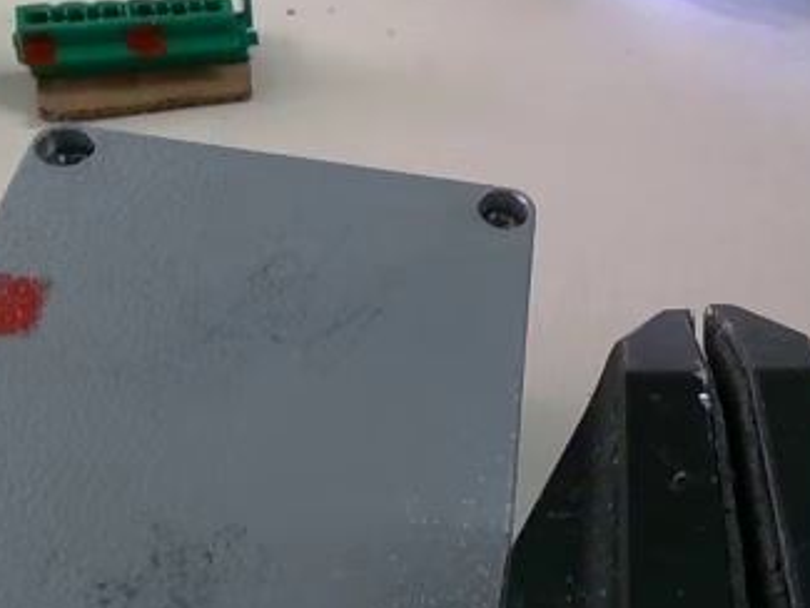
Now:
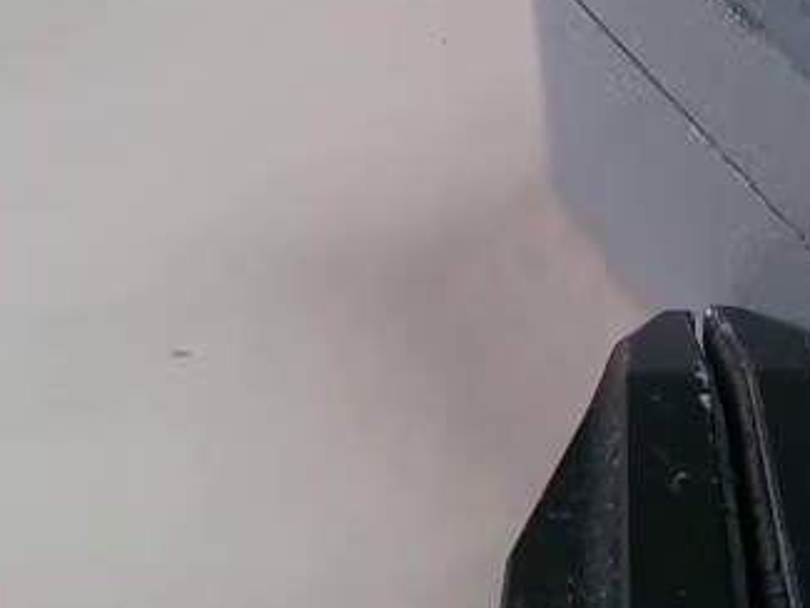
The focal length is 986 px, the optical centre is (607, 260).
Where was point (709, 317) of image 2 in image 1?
on the gripper
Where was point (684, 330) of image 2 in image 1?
on the gripper
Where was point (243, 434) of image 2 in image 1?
out of view
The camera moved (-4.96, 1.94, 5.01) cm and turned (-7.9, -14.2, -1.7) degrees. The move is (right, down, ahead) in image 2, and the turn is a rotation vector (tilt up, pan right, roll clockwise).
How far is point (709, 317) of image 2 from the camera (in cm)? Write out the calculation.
Match in image 1: it moves with the camera, so can't triangulate
Depth by eye ≈ 9.6 cm
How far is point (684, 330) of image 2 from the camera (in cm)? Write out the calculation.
Match in image 1: it moves with the camera, so can't triangulate
Depth by eye ≈ 9.1 cm
